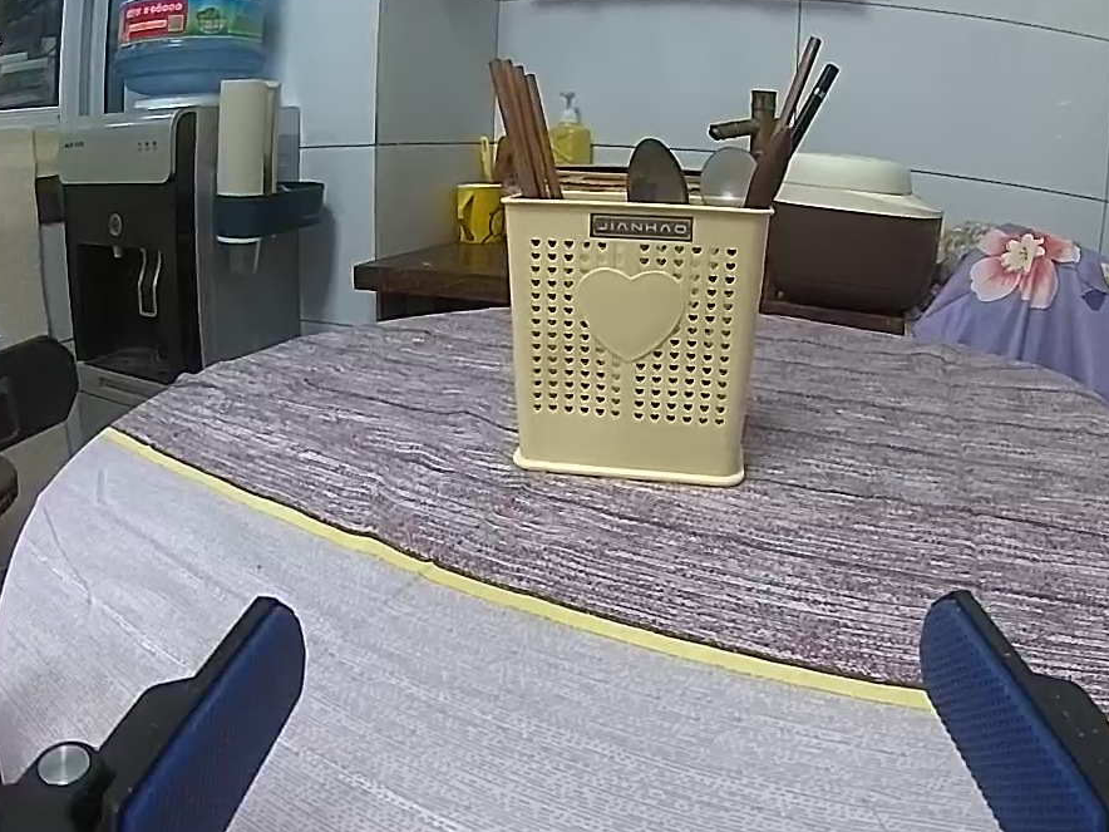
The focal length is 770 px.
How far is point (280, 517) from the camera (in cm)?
37.0
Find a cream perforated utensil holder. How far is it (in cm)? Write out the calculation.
Location: (632, 338)
Opposite edges: (514, 333), (751, 348)
Apparent size = sqrt((751 - 514)^2 + (348 - 333)^2) = 237 px
Physical size ≈ 12.9 cm
Depth = focal length * physical size / apparent size = 770 * 12.9 / 237 = 41.9 cm
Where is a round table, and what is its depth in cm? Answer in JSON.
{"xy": [561, 827], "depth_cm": 19.8}
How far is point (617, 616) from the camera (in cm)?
30.7
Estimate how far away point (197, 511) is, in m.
0.365
